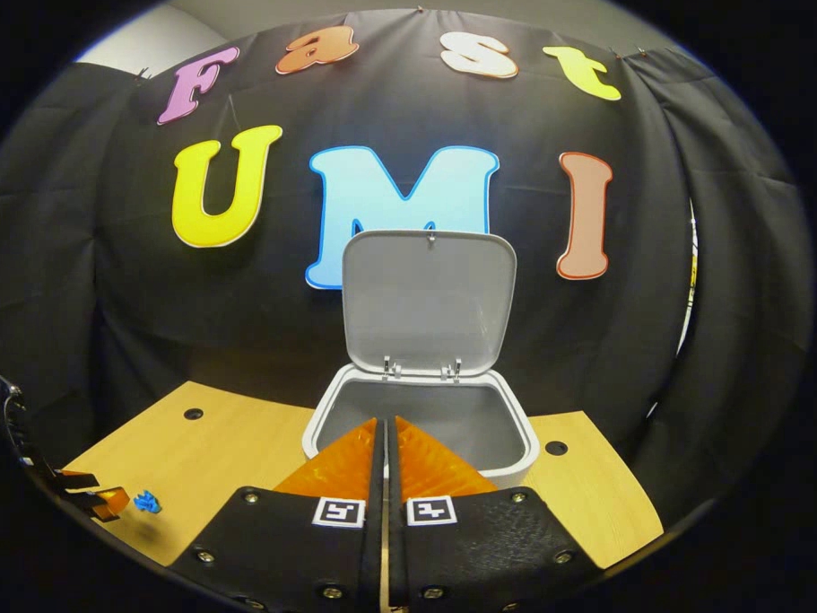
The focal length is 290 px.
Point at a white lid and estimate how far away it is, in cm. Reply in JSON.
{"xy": [429, 279], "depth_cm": 30.1}
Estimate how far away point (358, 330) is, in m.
0.332
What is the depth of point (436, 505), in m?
0.063
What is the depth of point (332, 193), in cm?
48.0
